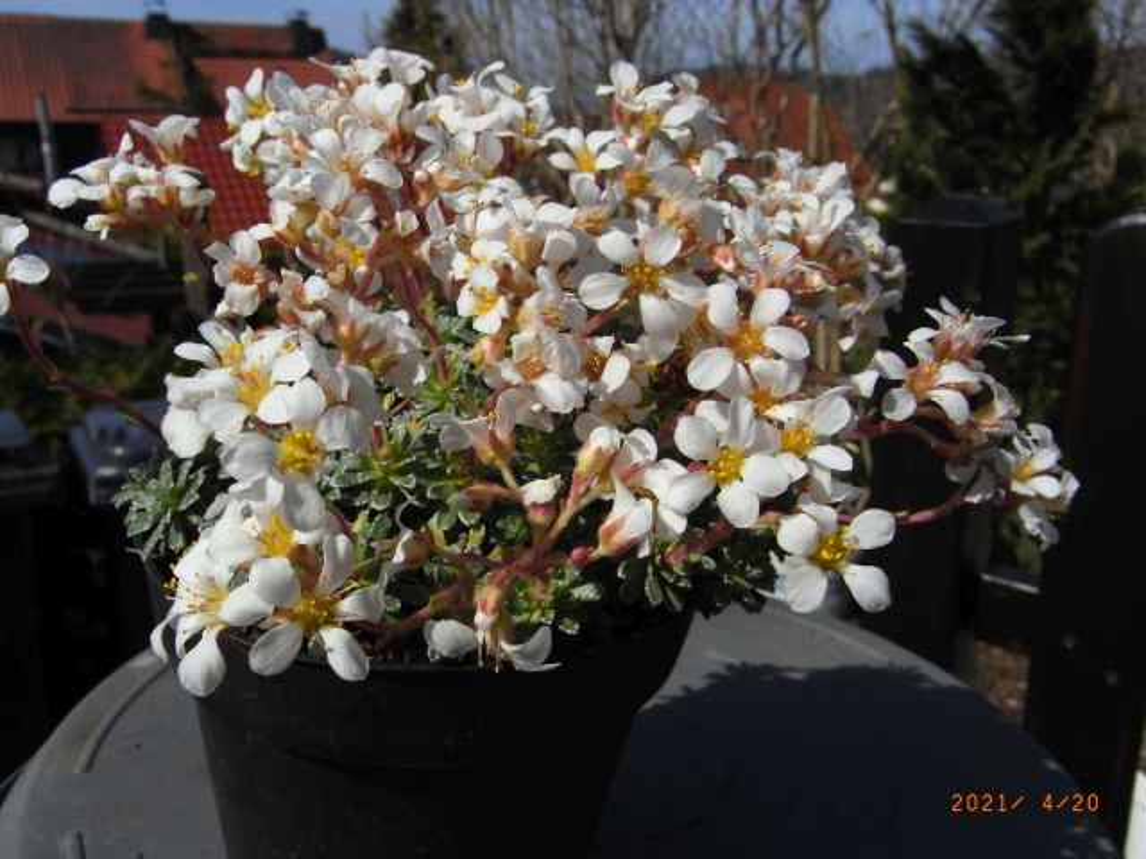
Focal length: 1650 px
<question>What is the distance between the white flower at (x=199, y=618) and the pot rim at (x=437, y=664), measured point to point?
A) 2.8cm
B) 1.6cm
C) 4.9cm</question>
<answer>C</answer>
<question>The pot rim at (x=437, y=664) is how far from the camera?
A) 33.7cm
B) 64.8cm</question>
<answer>A</answer>
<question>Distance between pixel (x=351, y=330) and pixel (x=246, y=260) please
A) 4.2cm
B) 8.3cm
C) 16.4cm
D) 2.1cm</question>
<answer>A</answer>
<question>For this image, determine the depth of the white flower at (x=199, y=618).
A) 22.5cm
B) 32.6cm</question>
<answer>B</answer>
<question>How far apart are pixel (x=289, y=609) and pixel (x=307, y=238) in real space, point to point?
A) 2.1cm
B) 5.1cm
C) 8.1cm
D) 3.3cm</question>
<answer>C</answer>
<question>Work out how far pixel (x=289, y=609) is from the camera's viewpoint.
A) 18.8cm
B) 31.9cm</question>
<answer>B</answer>
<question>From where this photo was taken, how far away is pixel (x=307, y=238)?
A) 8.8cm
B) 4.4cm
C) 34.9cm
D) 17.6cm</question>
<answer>C</answer>
